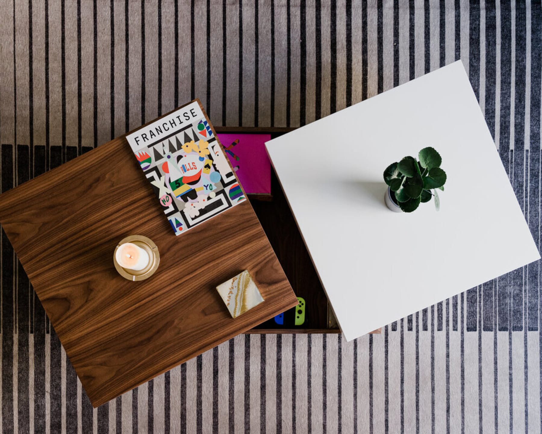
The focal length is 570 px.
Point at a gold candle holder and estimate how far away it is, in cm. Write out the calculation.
Position in the image: (151, 257)
Edge pixels: (132, 280), (146, 237)
Size in the image = √((146 - 132)² + (280 - 237)²) = 45 px
Real size ≈ 11.1 cm
Depth = focal length · real size / size in the image = 570 · 11.1 / 45 = 140.6 cm
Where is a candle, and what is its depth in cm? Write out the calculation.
Position in the image: (132, 256)
Edge pixels: (116, 250), (148, 263)
Size in the image = √((148 - 116)² + (263 - 250)²) = 35 px
Real size ≈ 8.0 cm
Depth = focal length · real size / size in the image = 570 · 8.0 / 35 = 130.3 cm
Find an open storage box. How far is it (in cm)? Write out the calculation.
Position in the image: (288, 252)
Edge pixels: (251, 128), (314, 331)
Size in the image = √((314 - 251)² + (331 - 128)²) = 213 px
Real size ≈ 66.3 cm
Depth = focal length · real size / size in the image = 570 · 66.3 / 213 = 177.4 cm
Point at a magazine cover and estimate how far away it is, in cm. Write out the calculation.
Position in the image: (186, 167)
Edge pixels: (162, 117), (210, 218)
Size in the image = √((210 - 162)² + (218 - 117)²) = 112 px
Real size ≈ 27.9 cm
Depth = focal length · real size / size in the image = 570 · 27.9 / 112 = 142.0 cm
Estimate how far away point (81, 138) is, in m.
2.00
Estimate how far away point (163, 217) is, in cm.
142.9
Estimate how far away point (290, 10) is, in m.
2.03
